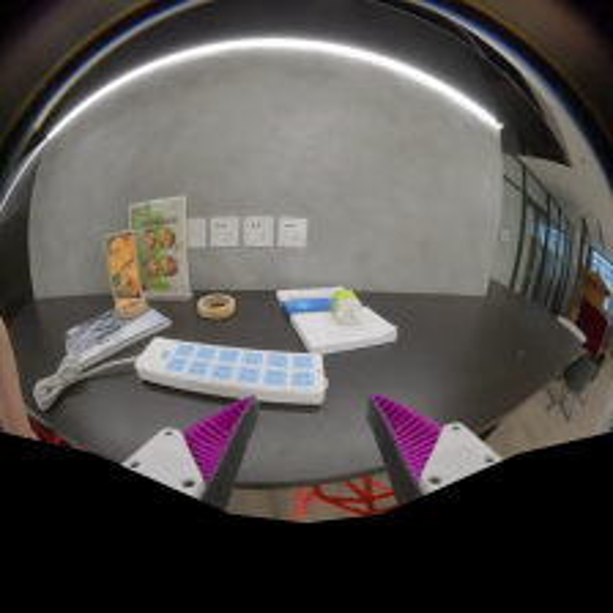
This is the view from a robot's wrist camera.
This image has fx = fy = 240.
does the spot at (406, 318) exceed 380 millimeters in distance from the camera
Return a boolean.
True

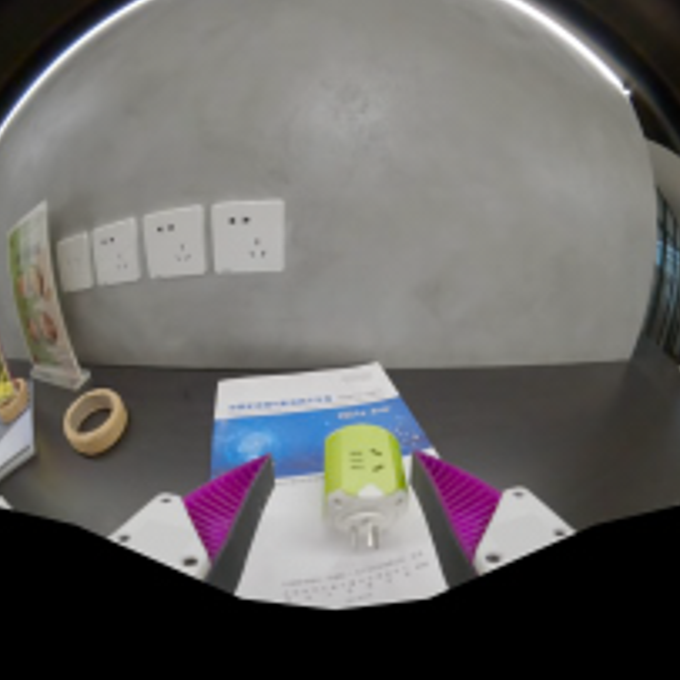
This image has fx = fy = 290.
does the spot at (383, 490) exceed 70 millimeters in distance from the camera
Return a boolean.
True

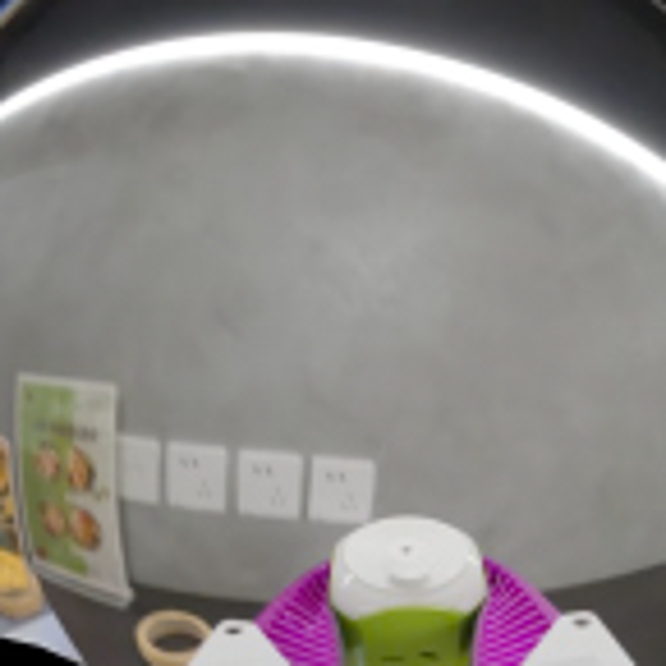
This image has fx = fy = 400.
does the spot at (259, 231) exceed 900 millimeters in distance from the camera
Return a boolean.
False

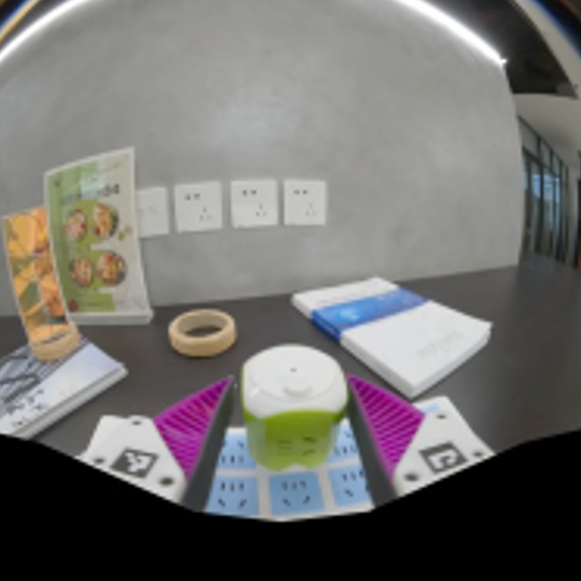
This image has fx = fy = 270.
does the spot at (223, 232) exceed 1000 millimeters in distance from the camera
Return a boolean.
False

